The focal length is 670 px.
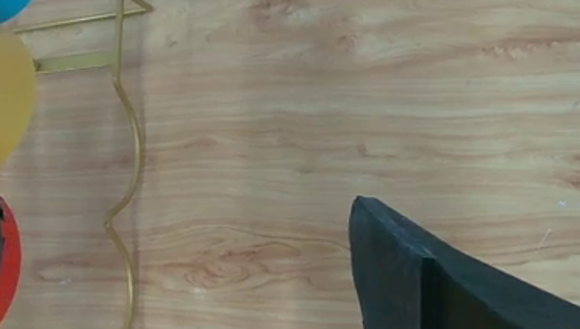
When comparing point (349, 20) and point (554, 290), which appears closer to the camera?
point (554, 290)

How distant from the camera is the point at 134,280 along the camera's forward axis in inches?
18.38

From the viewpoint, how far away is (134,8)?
1.692 ft

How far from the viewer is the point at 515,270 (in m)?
0.403

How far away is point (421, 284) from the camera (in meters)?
0.105

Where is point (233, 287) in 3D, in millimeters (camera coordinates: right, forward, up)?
(-39, 446, -81)

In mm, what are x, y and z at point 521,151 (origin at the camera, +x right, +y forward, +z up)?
(134, 414, 9)

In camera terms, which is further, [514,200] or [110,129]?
[110,129]

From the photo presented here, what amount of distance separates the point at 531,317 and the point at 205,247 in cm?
38.4

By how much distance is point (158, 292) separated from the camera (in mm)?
461

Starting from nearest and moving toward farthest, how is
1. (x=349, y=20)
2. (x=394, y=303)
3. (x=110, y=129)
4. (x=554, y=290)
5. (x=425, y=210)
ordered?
(x=394, y=303), (x=554, y=290), (x=425, y=210), (x=349, y=20), (x=110, y=129)

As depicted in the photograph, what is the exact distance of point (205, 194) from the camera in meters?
0.465

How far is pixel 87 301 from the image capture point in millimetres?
475

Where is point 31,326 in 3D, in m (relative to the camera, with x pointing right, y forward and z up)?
(-0.193, 0.483, -0.121)

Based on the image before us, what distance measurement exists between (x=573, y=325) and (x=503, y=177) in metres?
0.344

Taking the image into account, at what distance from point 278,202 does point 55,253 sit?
17.9 cm

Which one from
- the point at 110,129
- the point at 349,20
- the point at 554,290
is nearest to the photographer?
the point at 554,290

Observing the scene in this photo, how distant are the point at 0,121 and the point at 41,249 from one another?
0.742ft

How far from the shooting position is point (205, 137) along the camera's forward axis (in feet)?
1.556

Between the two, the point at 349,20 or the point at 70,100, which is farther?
the point at 70,100

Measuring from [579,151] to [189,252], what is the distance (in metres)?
0.249

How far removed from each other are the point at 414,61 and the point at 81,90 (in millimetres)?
256

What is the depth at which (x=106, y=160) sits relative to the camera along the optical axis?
0.494m
